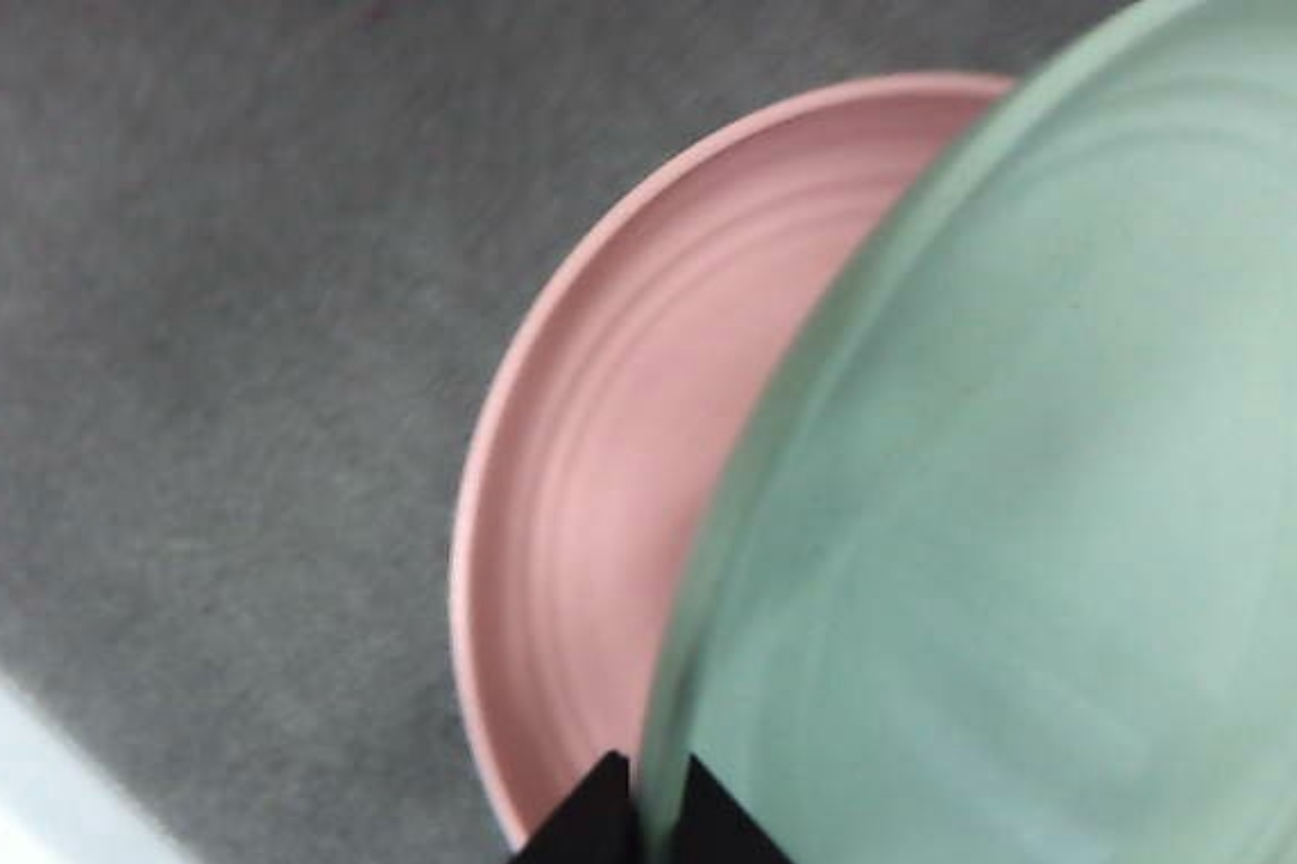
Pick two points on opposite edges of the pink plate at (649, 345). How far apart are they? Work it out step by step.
Physical size ~ 14.6 cm
Edges: (469, 737), (830, 86)
Size in pixels = sqrt((830 - 469)**2 + (737 - 86)**2) = 744 px
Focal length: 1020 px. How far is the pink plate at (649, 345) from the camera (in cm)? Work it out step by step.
Depth = focal length * physical size / size in pixels = 1020 * 14.6 / 744 = 20.0 cm
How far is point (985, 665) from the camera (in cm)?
14.8
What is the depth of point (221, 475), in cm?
20.8
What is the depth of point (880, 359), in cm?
11.7
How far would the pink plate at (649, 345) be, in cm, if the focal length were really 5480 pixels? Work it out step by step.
Depth = focal length * physical size / size in pixels = 5480 * 14.6 / 744 = 107.5 cm
